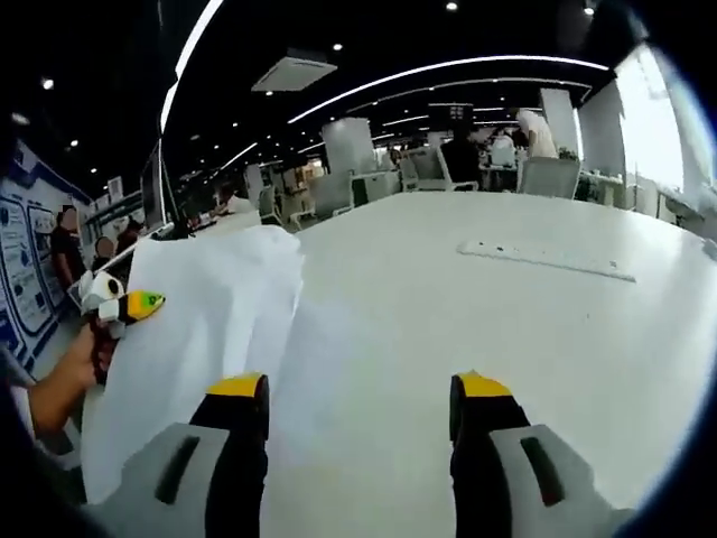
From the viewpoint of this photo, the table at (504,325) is 17.3 centimetres away.
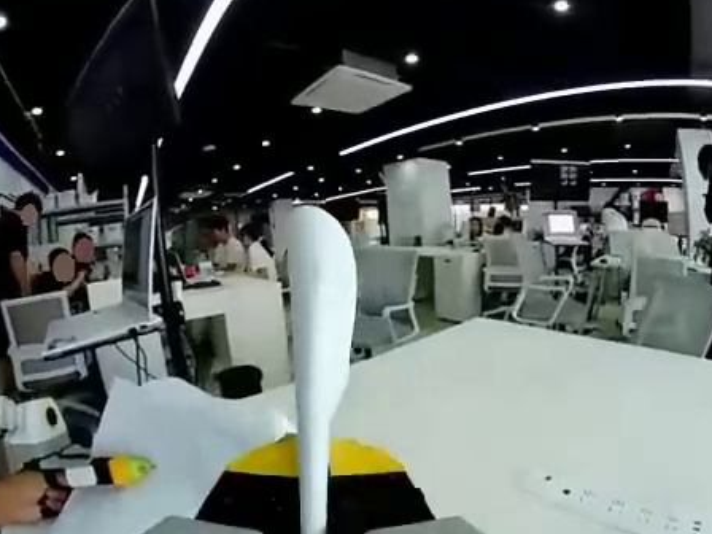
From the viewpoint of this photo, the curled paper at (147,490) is 27.7 centimetres away.
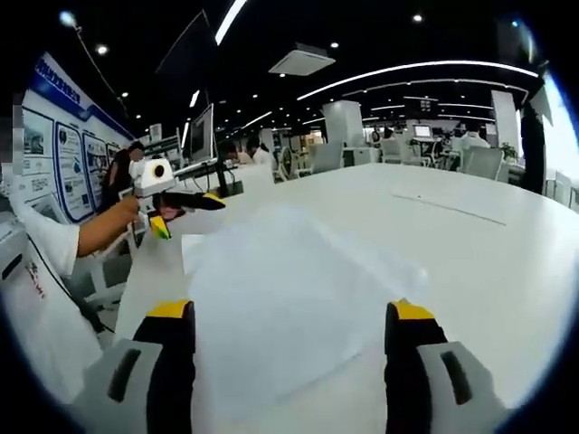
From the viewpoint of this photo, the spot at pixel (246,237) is 31.3 centimetres away.
